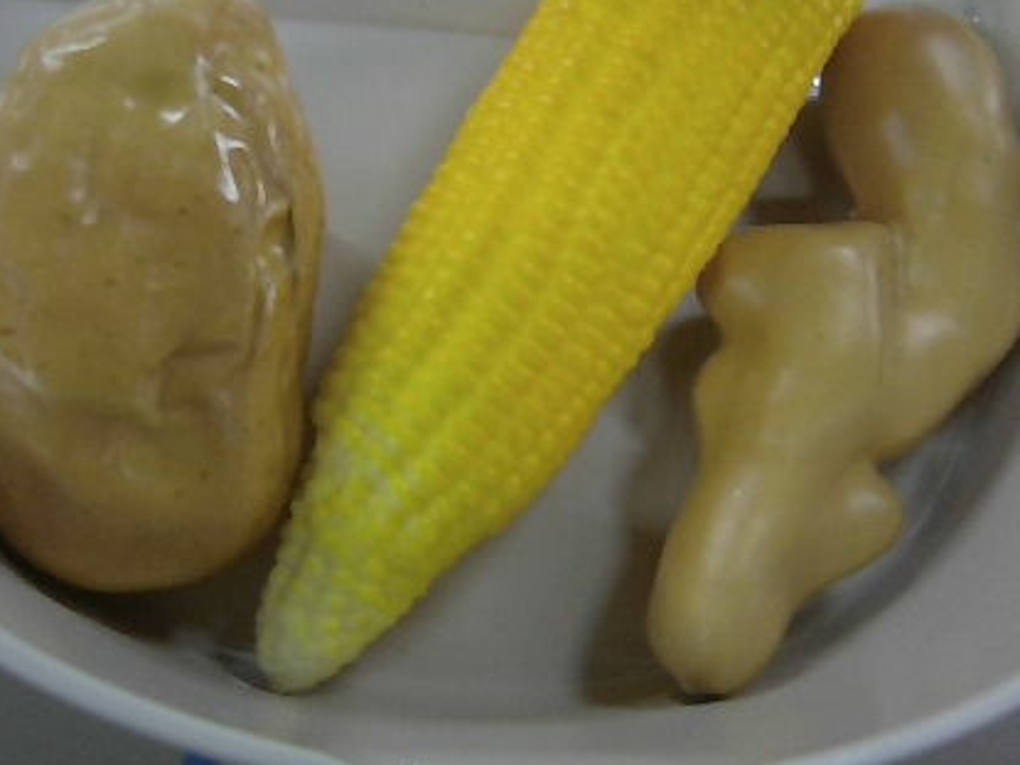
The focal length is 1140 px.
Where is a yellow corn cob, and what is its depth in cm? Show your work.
Location: (610, 156)
Endpoints: (462, 124), (694, 273)
Size in the image = sqrt((694 - 462)**2 + (273 - 124)**2) = 276 px
Physical size ~ 4.4 cm
Depth = focal length * physical size / size in the image = 1140 * 4.4 / 276 = 18.2 cm
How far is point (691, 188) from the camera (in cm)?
18.1
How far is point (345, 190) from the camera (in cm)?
21.1
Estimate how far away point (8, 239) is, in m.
0.152
